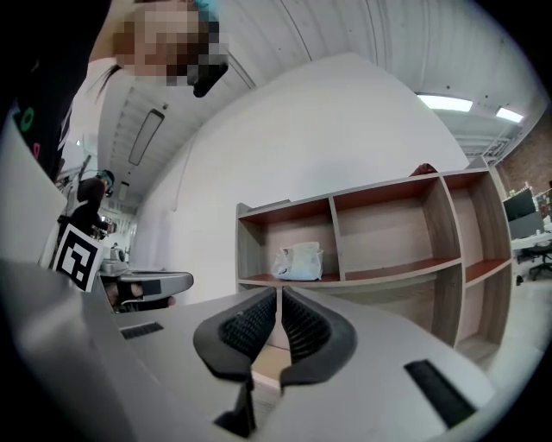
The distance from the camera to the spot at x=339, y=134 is 48.8 centimetres.
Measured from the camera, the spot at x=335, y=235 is 29.5 centimetres away.
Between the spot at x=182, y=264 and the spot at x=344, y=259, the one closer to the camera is the spot at x=344, y=259.
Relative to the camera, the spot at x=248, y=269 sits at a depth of 44.4 centimetres.
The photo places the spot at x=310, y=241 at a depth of 44.7 centimetres.
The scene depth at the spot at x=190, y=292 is 72.5 centimetres.
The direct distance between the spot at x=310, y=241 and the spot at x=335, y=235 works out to 15.8 centimetres.
